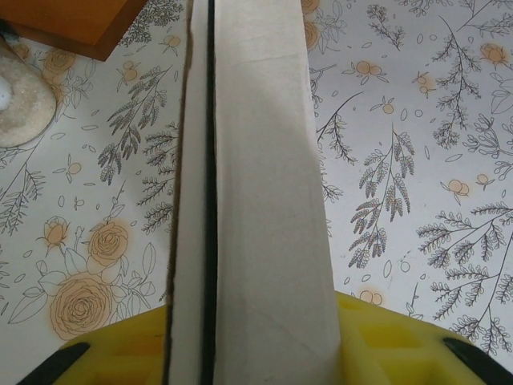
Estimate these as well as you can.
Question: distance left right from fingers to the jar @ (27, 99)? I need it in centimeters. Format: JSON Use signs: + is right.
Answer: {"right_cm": -16.7}

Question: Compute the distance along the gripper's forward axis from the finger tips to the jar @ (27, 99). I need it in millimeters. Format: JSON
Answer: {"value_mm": 156}

